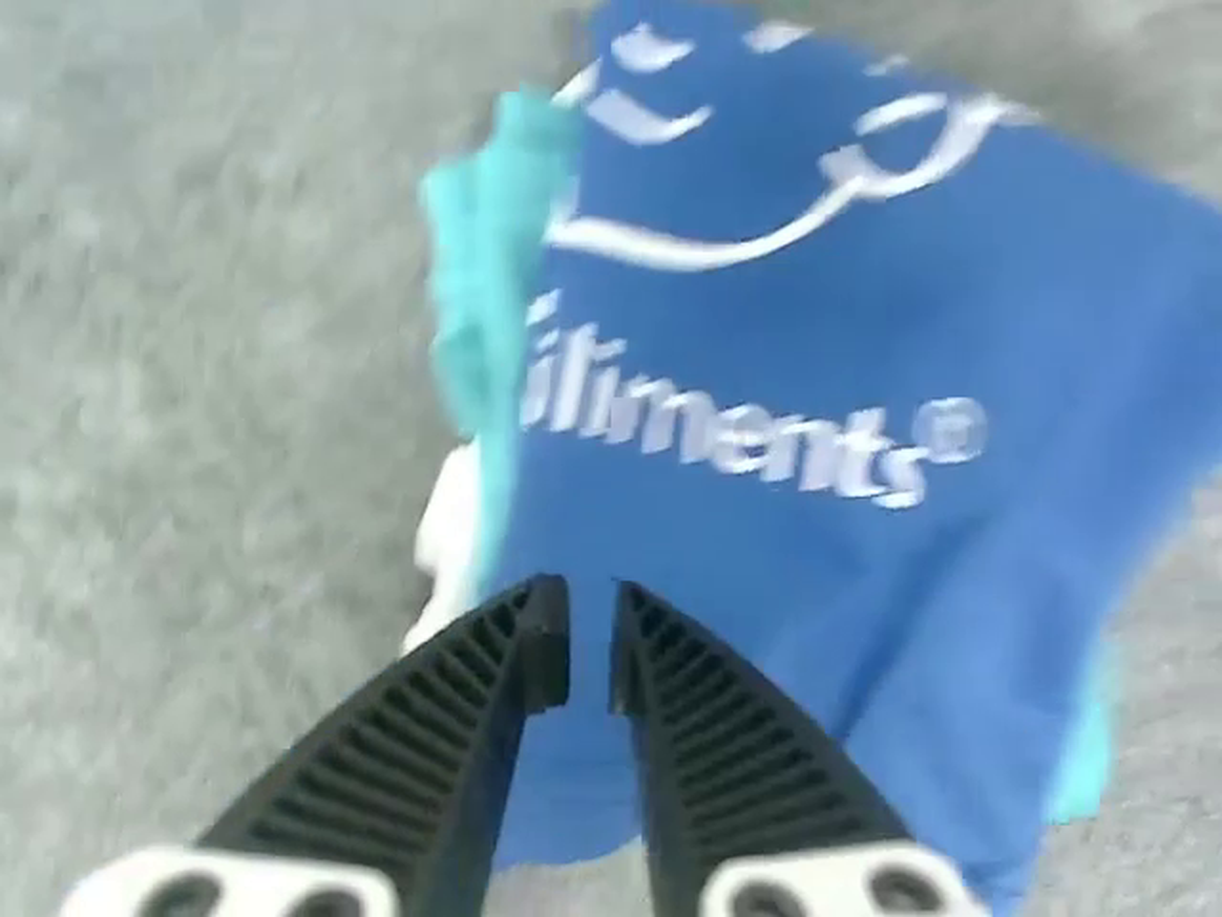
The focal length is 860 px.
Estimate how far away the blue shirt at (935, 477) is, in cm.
18.7
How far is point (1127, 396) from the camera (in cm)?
18.5
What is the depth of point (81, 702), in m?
0.233
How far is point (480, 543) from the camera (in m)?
0.195
